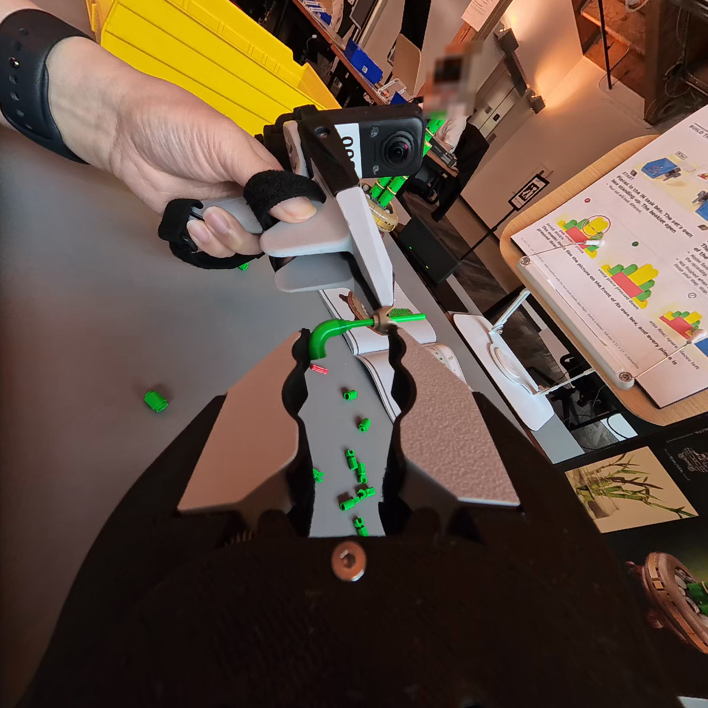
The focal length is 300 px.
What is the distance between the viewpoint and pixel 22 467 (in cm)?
12.6

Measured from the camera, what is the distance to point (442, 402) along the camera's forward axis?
0.09m

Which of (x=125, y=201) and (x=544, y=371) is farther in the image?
(x=544, y=371)

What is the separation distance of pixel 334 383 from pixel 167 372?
127 mm

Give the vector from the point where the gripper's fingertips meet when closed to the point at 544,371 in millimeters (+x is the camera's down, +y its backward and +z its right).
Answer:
(200, -3075, 2067)

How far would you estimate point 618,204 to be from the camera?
39.3cm

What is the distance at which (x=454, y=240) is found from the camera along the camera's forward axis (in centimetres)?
425.7

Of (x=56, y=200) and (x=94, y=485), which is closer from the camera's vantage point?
(x=94, y=485)

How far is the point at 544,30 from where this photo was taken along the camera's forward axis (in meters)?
4.88

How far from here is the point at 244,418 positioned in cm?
8.3

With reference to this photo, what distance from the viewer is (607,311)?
378 millimetres

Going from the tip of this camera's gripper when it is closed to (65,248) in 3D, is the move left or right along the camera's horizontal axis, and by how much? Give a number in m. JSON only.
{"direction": "left", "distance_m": 0.183}

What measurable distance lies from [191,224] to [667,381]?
19.65 inches

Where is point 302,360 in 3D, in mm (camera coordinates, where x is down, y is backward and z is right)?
(3, -126, -22)

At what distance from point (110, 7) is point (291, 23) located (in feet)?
12.50

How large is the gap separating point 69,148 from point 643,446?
529mm

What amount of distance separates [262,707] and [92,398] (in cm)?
17.3

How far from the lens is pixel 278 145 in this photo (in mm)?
211

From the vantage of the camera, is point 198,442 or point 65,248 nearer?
point 198,442

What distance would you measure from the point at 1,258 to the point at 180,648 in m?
0.23

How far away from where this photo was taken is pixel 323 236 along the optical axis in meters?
0.15

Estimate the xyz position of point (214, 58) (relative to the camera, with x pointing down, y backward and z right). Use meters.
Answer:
(-0.316, -0.318, -0.149)

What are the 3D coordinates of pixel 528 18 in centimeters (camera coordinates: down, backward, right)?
(-522.7, -463.0, 272.7)

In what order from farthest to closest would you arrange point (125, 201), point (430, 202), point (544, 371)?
point (544, 371)
point (430, 202)
point (125, 201)

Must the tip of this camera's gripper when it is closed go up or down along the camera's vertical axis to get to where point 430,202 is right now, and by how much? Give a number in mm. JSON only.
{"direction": "up", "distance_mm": 1512}

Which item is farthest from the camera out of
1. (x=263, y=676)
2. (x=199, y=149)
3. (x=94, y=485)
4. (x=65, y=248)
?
(x=65, y=248)

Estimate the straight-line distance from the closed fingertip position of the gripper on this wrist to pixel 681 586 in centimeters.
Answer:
37.4
